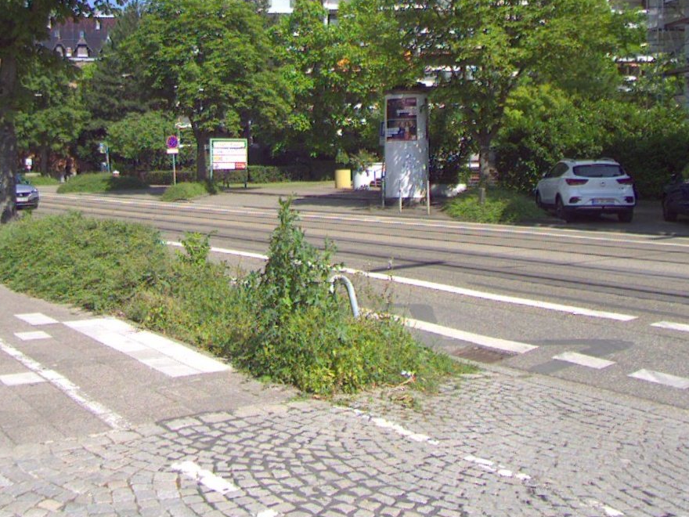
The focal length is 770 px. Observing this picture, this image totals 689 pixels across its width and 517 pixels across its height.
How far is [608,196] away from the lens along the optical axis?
21073mm

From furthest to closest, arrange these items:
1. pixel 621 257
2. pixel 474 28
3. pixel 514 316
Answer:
1. pixel 474 28
2. pixel 621 257
3. pixel 514 316

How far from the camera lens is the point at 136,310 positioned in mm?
7772

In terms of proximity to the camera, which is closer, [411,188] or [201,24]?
[411,188]

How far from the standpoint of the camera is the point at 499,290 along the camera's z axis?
32.5 ft

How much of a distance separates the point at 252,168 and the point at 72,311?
142 ft

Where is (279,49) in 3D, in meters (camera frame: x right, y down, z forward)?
(-4.15, -12.86, 48.66)

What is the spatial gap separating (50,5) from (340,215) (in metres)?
10.6

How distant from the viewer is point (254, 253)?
609 cm

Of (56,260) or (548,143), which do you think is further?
(548,143)

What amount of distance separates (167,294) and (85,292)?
93 centimetres

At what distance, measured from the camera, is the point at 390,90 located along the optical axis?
90.6 feet

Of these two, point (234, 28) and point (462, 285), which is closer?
point (462, 285)

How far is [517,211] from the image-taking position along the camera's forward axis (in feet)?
71.6

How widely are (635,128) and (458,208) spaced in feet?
32.9

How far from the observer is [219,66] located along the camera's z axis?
119 feet

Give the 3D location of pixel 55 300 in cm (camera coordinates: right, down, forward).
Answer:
(-321, 46, 827)

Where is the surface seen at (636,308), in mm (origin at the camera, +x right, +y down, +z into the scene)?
(3069, 482, 9017)

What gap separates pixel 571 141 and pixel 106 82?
41.7 meters

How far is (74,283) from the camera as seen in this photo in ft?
28.7

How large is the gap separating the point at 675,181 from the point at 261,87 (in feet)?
76.4

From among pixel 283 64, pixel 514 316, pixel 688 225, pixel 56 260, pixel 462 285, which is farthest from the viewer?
pixel 283 64

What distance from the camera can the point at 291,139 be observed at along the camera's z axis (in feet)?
167
